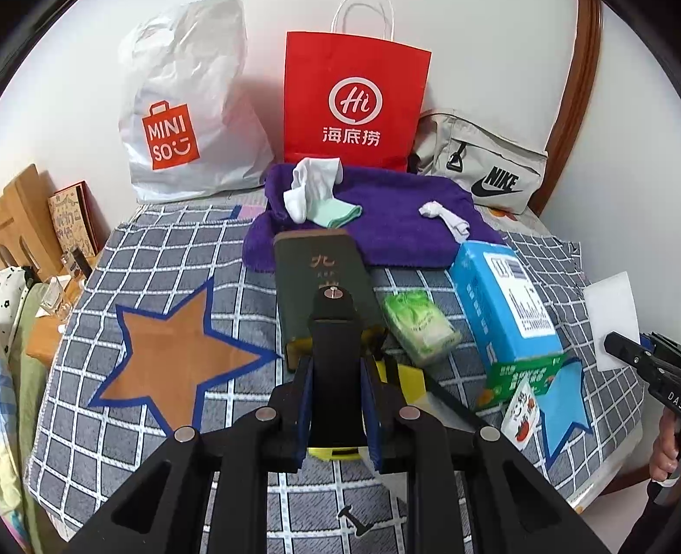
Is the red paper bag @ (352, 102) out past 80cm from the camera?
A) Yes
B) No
B) No
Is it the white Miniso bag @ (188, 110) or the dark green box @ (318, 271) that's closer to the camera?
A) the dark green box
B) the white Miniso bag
A) the dark green box
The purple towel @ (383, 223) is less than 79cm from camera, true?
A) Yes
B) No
A) Yes
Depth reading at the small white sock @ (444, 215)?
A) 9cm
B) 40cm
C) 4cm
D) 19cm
B) 40cm
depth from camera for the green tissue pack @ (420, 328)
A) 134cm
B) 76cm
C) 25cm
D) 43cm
C) 25cm
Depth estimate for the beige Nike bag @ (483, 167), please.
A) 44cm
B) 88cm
A) 44cm
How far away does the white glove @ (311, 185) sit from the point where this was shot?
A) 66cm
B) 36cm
B) 36cm
